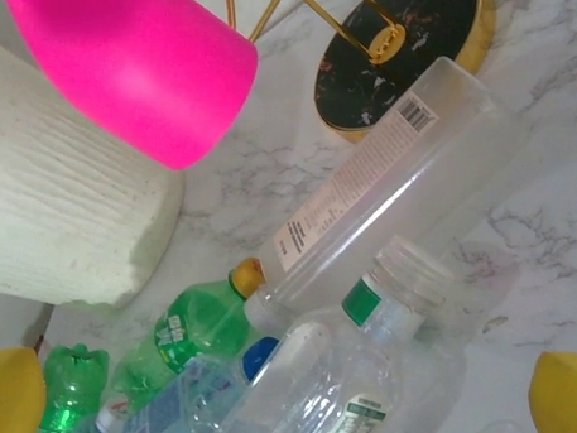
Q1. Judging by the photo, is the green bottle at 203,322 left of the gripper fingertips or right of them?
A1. Left.

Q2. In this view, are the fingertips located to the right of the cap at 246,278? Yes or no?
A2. Yes.

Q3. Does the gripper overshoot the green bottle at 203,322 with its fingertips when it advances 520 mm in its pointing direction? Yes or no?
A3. Yes.

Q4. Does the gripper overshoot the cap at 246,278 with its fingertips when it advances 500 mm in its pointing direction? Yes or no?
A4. Yes.

